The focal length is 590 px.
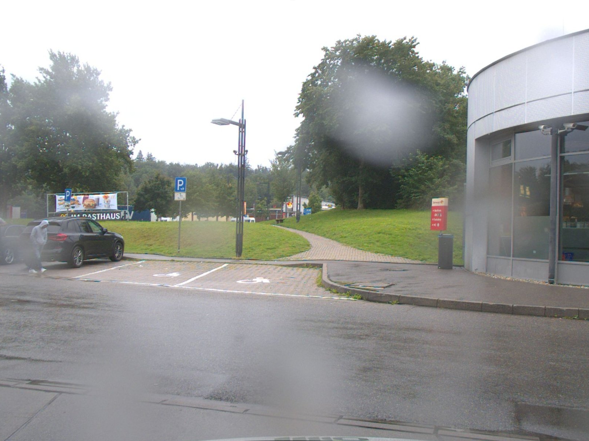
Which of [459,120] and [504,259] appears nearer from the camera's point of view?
[504,259]

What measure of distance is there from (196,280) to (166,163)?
32.9ft

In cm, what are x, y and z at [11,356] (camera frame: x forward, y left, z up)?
(663, 317, -145)

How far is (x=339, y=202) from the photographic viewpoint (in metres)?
60.6

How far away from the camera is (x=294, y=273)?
683 inches

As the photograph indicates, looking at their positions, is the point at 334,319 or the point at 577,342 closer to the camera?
the point at 577,342

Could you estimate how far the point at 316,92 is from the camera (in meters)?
43.4

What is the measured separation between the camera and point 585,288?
12.6m

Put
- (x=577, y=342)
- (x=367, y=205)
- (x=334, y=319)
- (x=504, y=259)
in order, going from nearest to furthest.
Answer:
(x=577, y=342) → (x=334, y=319) → (x=504, y=259) → (x=367, y=205)

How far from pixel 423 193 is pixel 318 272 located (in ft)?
84.4

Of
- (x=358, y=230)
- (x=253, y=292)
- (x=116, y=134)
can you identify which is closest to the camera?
(x=253, y=292)

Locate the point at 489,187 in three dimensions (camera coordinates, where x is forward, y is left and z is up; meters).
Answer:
(16.94, -5.55, 0.90)

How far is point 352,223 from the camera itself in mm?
35250

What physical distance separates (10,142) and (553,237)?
4873 cm

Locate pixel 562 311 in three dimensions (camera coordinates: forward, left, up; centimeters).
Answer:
(978, -440, -143)

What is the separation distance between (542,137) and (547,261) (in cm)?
369

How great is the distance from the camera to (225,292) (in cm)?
1341

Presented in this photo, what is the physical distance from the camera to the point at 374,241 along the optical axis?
1066 inches

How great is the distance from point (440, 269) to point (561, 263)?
3.54 meters

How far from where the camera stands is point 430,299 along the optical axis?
35.7ft

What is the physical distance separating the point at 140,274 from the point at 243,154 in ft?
24.0

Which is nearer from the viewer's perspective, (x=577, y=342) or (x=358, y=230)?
(x=577, y=342)

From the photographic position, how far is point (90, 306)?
1082 centimetres
